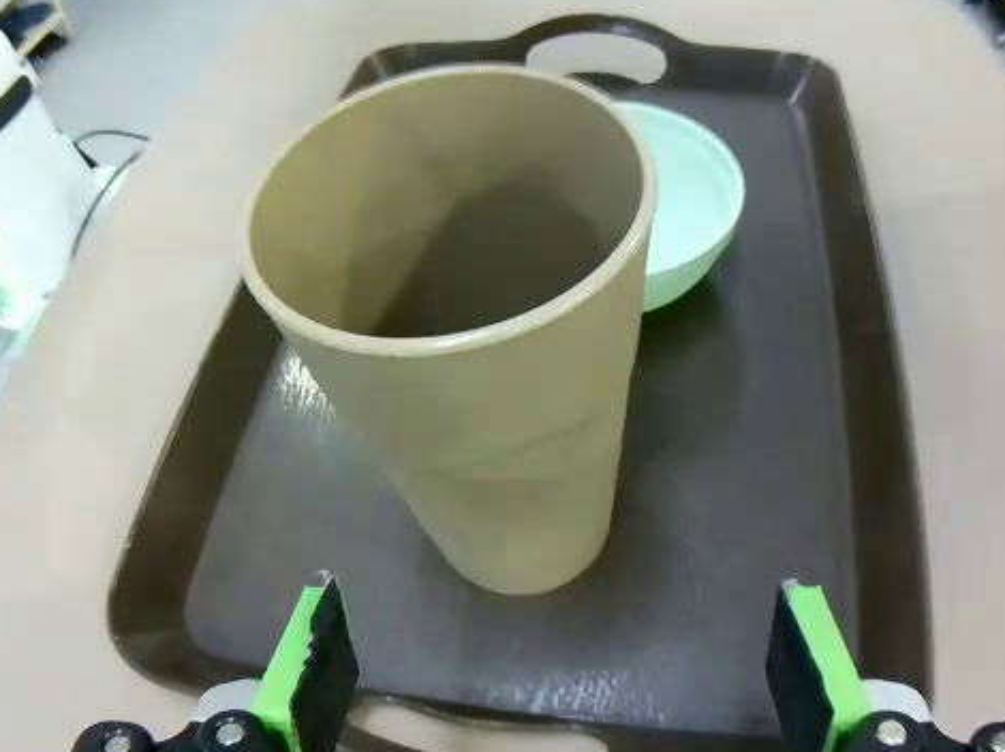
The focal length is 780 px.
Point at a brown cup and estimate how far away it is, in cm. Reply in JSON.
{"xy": [458, 308], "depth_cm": 23.2}
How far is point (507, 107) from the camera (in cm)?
18.2
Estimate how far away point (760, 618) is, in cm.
25.3
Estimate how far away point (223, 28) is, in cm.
232.6
